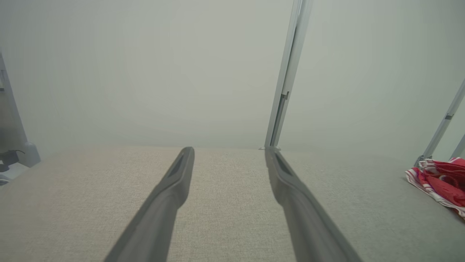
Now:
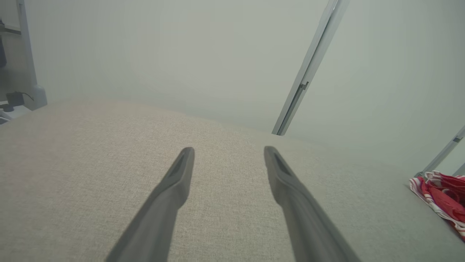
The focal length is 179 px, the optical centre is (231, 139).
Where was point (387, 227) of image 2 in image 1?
[386, 231]
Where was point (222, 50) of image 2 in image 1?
[200, 78]
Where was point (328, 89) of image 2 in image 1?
[310, 94]
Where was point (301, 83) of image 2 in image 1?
[282, 94]
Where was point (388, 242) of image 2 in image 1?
[389, 248]
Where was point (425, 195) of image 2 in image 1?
[424, 185]
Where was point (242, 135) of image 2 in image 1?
[229, 159]
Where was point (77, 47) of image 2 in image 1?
[61, 100]
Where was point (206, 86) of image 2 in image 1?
[191, 114]
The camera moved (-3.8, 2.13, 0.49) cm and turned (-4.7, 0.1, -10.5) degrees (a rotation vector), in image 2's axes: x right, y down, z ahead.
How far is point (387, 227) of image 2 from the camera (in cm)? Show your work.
Same point in image 1: (386, 231)
Lens distortion: too large to triangulate
Depth by eye ≈ 27.7 cm
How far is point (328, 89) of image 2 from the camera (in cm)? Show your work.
Same point in image 1: (310, 94)
Lens distortion: small
Without the rotation = (310, 94) rotated by (4.7, -0.1, 10.5) degrees = (320, 94)
Disparity in x = 320 − 328 = -8 px, too small to triangulate
Depth by eye ≈ 74.8 cm
